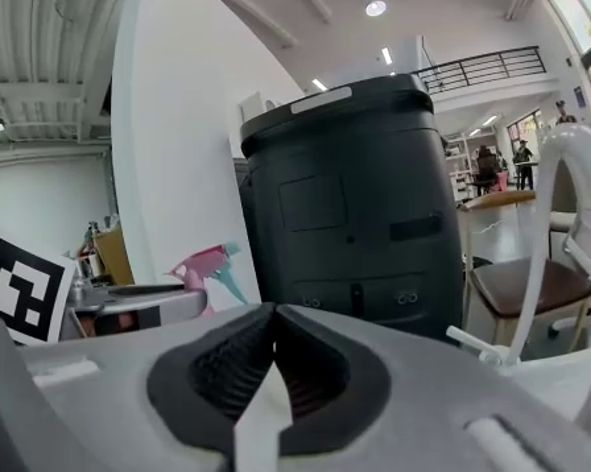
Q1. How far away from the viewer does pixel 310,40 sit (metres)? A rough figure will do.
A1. 4.19

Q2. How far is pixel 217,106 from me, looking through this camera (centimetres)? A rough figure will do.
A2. 42

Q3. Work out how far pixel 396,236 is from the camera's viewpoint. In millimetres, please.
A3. 430

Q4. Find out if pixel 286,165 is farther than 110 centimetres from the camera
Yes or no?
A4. no

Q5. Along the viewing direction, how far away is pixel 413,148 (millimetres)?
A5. 387

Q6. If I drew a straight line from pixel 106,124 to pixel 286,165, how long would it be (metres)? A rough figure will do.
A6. 3.18

